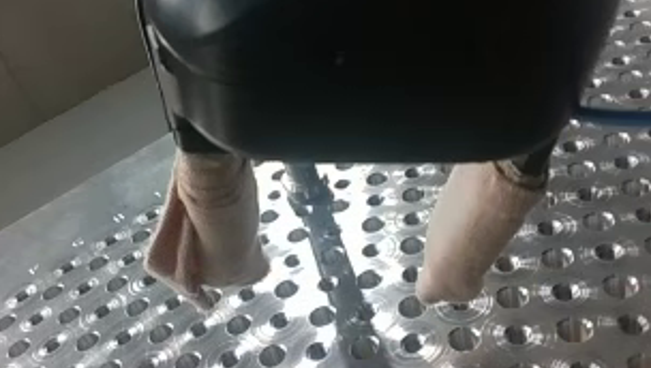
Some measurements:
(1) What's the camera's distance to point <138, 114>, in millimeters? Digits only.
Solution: 2150
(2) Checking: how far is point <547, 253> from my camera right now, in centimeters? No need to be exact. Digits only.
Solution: 20
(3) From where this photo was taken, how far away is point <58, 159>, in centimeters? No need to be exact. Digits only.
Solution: 203
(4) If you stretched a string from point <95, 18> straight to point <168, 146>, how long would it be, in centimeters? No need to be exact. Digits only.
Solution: 228
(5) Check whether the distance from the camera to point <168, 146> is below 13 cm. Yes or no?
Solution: No.
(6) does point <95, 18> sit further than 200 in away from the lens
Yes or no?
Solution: No.
